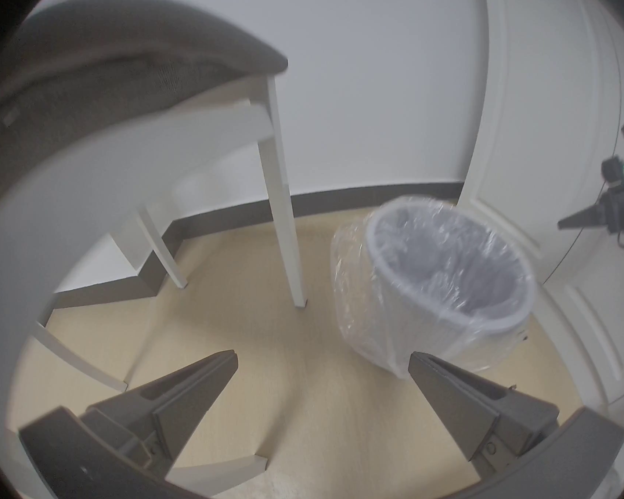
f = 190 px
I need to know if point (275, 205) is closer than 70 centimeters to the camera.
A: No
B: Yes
B
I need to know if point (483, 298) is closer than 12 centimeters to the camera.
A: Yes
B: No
B
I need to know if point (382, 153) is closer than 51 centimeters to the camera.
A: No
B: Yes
A
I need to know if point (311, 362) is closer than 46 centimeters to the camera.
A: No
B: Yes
B
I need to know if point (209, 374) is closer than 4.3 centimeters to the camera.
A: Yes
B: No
B
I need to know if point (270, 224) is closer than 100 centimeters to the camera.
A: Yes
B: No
A
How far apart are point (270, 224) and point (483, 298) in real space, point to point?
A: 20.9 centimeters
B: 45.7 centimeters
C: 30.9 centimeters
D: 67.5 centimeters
D
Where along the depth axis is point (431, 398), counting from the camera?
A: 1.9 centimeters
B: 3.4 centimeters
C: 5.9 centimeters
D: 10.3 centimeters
C
